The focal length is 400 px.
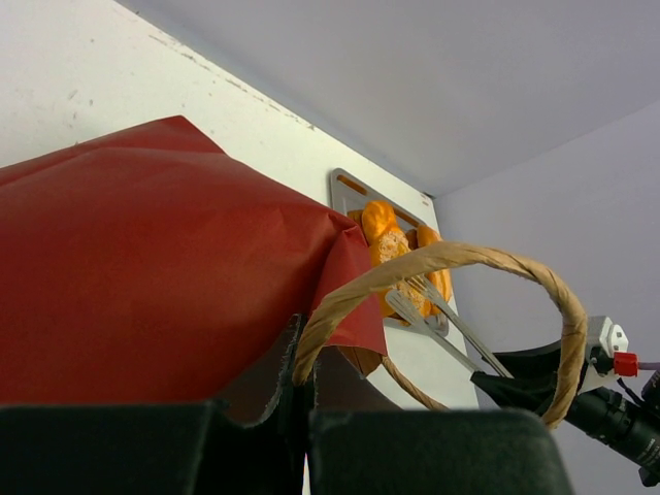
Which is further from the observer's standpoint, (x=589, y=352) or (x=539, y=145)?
(x=539, y=145)

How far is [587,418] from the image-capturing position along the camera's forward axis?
43.6 centimetres

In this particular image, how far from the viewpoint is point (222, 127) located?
517 millimetres

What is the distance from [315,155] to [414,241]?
30.0cm

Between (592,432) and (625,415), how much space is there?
0.039 m

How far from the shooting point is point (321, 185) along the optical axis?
2.137ft

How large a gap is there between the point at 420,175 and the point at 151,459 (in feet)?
3.154

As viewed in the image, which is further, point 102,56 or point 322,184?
point 322,184

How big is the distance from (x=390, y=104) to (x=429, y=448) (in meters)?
0.738

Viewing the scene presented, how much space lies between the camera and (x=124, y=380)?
156 mm

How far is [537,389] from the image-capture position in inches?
17.73

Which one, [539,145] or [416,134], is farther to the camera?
[539,145]

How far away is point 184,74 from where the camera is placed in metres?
0.495

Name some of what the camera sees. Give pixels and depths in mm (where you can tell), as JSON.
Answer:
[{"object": "looped handle", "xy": [464, 259]}, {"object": "red bag", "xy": [156, 268], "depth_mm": 177}]

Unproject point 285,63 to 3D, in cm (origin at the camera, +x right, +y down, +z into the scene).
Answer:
(-7.8, -28.1, 60.1)

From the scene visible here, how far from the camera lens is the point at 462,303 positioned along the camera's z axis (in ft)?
3.137

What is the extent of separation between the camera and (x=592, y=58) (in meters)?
0.661

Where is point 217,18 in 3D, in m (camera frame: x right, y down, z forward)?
(-0.156, -0.303, 0.518)
